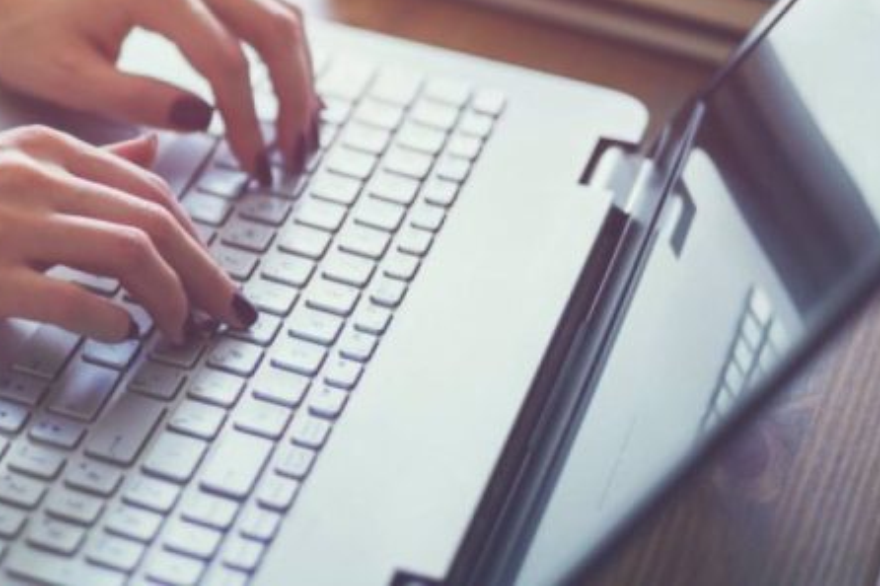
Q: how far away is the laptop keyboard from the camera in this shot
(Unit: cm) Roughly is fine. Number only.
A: 100
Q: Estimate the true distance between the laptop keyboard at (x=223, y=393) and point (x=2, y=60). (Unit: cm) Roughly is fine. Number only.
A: 20
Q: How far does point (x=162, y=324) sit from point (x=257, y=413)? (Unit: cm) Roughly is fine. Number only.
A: 4
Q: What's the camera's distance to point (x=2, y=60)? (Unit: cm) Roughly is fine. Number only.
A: 115
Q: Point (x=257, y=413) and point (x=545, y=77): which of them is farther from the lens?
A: point (x=545, y=77)
